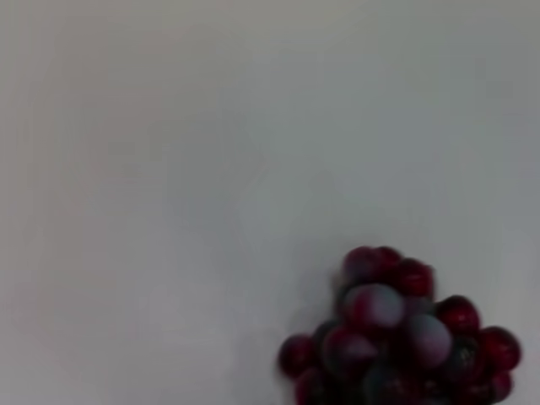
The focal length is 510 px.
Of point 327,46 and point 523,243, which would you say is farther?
point 327,46

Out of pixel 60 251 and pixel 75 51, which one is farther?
pixel 75 51

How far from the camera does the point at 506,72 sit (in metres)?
0.28

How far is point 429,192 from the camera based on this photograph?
0.820 feet

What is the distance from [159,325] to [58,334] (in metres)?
0.04

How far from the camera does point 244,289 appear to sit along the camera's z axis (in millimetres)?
223

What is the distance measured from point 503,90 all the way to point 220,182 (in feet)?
0.53

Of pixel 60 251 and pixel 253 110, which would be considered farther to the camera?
pixel 253 110

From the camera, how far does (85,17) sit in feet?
0.90

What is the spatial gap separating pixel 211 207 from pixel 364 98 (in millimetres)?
101

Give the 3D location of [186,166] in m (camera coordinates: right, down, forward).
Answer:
(-0.037, -0.018, 0.244)

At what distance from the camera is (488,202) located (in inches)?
9.86

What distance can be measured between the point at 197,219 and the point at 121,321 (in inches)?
2.13

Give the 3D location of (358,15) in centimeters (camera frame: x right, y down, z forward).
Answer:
(5.3, -10.6, 29.0)

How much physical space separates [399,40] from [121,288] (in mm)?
197

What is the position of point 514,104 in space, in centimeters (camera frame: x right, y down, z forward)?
(13.3, -5.3, 27.6)

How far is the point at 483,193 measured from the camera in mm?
252

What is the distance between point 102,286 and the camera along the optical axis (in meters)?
0.22

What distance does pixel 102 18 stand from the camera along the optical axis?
275mm

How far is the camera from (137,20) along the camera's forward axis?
0.908ft
